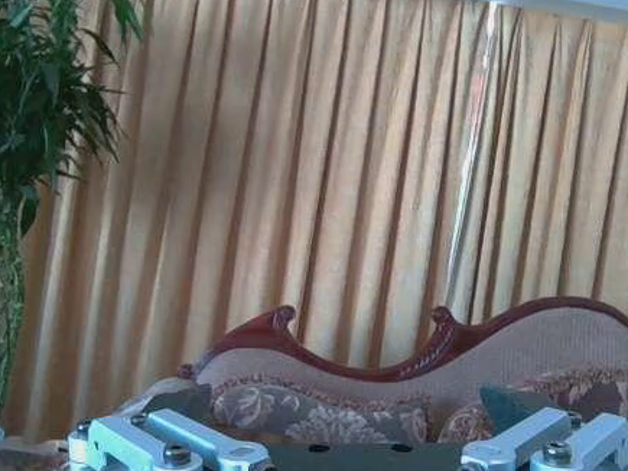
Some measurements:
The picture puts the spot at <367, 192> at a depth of 2.60 meters.
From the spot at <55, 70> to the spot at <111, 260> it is 1.05 meters.
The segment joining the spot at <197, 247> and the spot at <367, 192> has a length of 0.81 meters.
